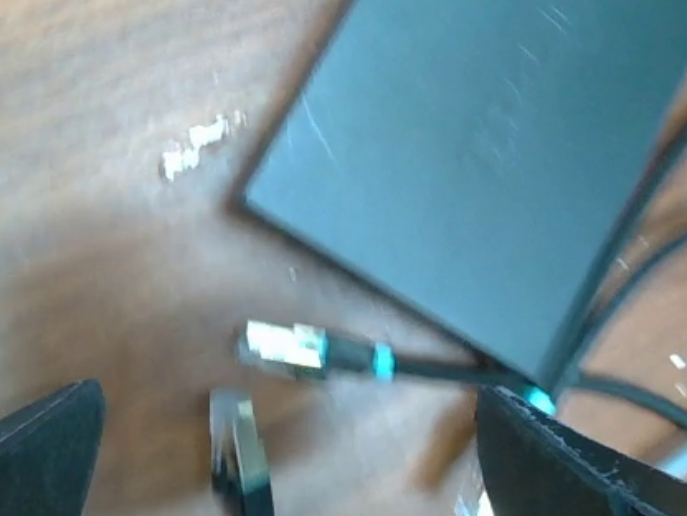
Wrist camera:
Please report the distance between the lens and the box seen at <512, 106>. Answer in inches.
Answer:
7.2 inches.
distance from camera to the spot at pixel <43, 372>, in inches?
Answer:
6.5 inches.
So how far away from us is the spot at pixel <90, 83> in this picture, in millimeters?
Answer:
167 millimeters.
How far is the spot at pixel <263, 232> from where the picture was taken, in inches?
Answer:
7.2 inches.
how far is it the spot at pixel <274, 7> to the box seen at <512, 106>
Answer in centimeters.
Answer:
7.2 centimeters.
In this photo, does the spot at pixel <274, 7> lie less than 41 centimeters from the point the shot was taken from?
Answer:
Yes.
